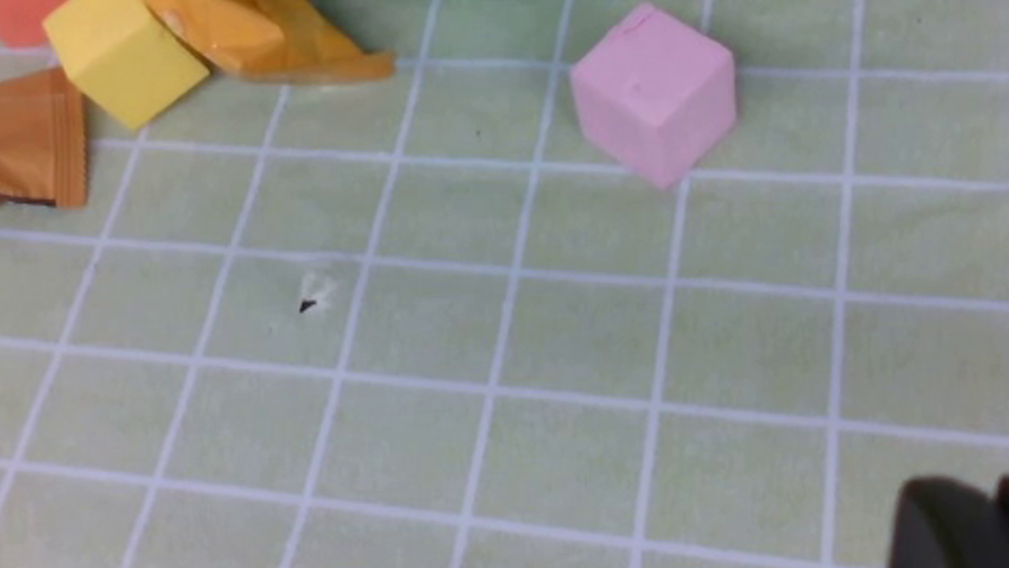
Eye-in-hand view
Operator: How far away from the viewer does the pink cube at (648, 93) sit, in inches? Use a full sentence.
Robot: In this image, the depth of the pink cube at (648, 93) is roughly 14.9 in.
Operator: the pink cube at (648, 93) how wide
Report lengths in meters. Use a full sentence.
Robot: The width of the pink cube at (648, 93) is 0.048 m.
